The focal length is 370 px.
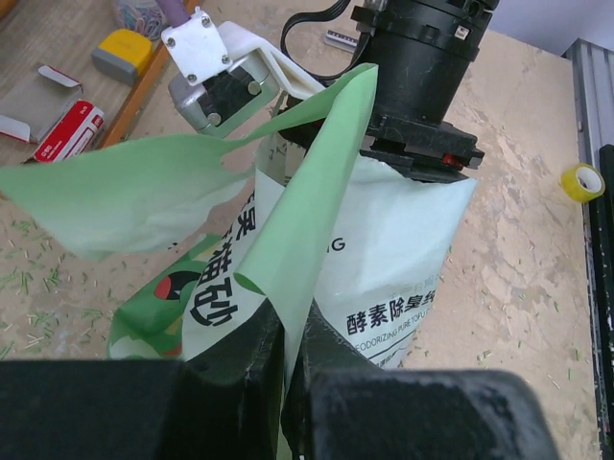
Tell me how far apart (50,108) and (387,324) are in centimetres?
36.5

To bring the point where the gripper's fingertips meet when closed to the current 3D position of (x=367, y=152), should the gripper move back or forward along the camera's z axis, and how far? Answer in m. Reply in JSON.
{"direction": "forward", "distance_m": 0.023}

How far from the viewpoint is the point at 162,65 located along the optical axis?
40.6 centimetres

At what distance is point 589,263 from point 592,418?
0.559 feet

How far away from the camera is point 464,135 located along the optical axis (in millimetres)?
192

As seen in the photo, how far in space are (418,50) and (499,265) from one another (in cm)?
30.9

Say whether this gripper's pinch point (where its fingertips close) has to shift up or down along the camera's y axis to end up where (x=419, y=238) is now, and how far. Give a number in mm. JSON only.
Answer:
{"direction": "up", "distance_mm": 22}

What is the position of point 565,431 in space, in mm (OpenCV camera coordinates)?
(243, 190, 354)

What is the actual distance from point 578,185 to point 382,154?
40.4 centimetres

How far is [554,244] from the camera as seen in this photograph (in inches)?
17.02

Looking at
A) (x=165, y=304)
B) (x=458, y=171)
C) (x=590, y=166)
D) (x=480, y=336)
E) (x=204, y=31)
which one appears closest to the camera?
(x=204, y=31)

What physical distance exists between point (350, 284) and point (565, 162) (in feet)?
1.501

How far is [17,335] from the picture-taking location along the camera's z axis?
28.9 centimetres

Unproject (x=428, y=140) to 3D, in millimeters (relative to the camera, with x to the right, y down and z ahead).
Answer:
(56, -45, 179)

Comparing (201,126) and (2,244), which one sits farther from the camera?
(2,244)

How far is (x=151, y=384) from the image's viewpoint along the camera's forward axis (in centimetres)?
3.3

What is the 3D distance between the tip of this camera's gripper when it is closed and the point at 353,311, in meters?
0.044

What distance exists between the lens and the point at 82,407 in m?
0.031

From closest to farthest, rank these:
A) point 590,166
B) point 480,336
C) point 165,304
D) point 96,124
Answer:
1. point 165,304
2. point 96,124
3. point 480,336
4. point 590,166

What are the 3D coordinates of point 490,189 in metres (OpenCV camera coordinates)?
(0.213, -0.052, 0.442)

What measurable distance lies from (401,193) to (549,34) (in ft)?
1.934

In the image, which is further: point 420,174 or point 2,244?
point 2,244

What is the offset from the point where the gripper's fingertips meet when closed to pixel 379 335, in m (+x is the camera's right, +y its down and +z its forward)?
(0.043, 0.028, 0.044)

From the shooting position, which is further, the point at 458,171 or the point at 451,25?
the point at 458,171

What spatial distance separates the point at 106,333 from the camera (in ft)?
0.994

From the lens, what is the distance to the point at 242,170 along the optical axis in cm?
38.2

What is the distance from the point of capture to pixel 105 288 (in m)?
0.315
